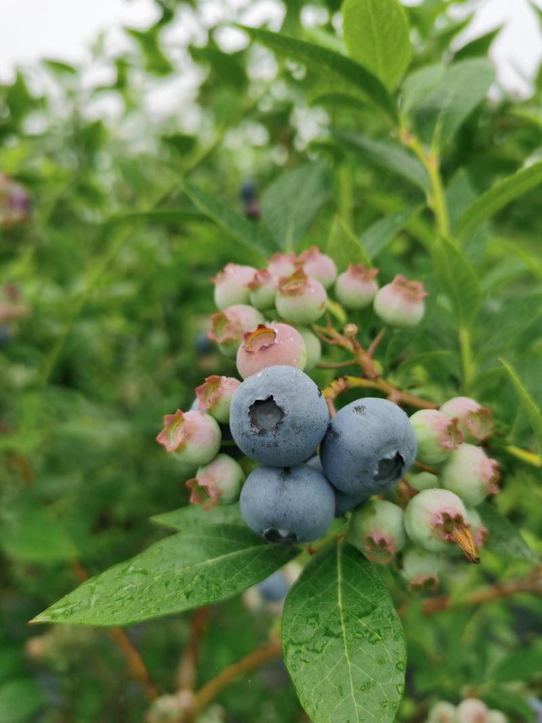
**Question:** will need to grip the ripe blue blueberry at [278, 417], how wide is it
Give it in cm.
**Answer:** Around 1.6 centimeters across.

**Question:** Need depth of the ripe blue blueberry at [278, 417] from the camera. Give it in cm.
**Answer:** 13.5 centimeters, roughly.

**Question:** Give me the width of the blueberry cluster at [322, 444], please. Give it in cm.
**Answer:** Approximately 5.9 centimeters.

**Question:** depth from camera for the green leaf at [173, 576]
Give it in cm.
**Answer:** I'd say 14.2 centimeters.

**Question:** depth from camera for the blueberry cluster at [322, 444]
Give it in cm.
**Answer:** The camera is 14.4 centimeters from the blueberry cluster at [322, 444].

